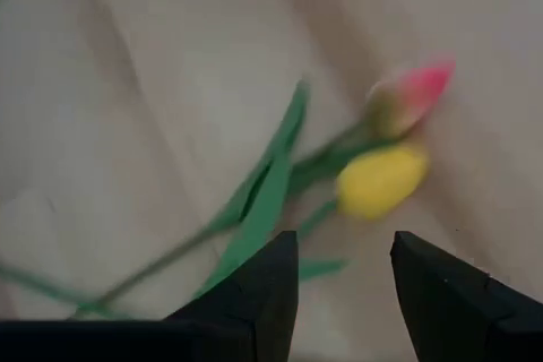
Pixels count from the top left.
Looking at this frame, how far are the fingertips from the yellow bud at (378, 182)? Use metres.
0.082 metres

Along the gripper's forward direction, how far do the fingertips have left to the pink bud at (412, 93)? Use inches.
4.1 inches

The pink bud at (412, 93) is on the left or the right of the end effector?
right

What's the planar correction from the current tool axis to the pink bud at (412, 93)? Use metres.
right: 0.041 metres, then up: 0.032 metres

